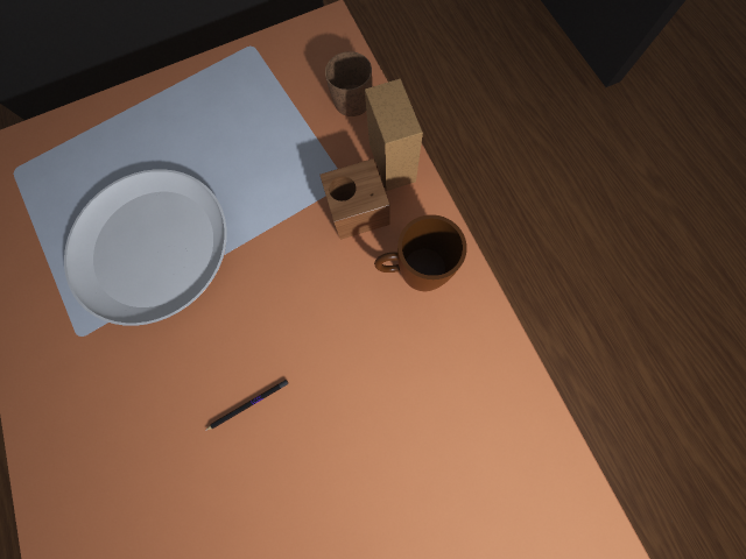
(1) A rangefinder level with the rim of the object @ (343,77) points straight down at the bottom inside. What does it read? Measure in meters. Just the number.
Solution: 0.058
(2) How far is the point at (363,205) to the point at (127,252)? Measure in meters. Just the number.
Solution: 0.364
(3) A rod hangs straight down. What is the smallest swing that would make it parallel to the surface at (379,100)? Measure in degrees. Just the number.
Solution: 90
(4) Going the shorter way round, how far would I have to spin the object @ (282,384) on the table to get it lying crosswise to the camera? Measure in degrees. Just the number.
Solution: 30
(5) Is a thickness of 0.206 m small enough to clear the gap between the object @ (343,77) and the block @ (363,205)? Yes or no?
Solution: no
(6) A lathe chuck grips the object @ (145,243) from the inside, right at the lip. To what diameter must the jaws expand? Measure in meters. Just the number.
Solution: 0.232
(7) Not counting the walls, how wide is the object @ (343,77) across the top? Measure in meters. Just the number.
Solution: 0.066
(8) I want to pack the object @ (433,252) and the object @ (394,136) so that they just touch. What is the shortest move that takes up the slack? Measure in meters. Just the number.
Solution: 0.094
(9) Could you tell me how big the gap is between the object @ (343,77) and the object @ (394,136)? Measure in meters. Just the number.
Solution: 0.054
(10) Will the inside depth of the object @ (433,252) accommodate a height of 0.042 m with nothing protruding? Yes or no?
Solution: yes
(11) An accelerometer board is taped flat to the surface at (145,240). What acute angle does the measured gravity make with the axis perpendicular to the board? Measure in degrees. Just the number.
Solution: 0
